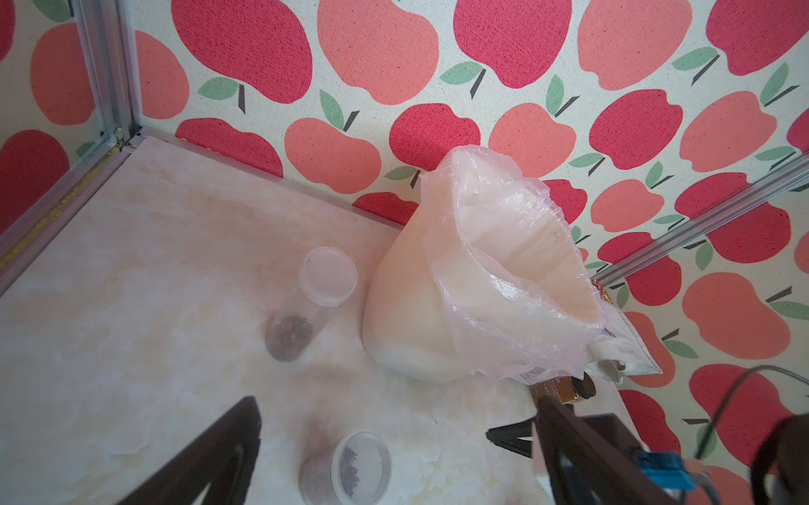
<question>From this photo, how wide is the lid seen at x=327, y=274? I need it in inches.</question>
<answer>2.1 inches.</answer>
